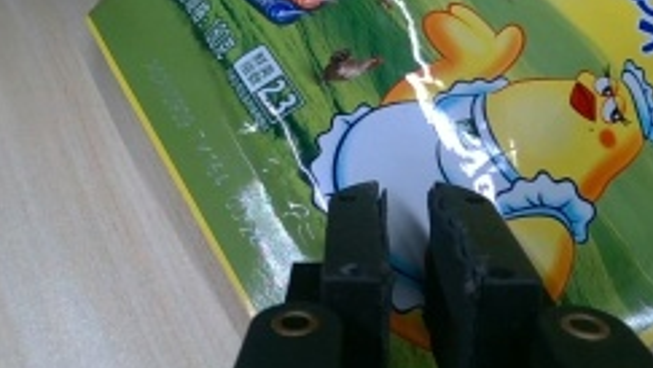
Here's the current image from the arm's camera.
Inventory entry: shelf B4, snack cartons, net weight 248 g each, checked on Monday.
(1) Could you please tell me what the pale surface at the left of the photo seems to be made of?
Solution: Wood or wood-effect laminate
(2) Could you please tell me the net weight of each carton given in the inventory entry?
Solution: The entry gives a net weight of 248 g for each carton.
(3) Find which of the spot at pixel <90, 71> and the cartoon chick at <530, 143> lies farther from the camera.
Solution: spot at pixel <90, 71>
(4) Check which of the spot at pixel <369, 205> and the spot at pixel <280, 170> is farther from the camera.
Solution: spot at pixel <280, 170>
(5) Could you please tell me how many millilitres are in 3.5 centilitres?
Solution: There are 35 millilitres in 3.5 centilitres.
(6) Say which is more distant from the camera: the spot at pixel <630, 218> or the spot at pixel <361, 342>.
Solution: spot at pixel <630, 218>
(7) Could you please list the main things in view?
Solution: Printed green package, black gripper, pale tabletop
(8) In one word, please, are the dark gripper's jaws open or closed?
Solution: Open
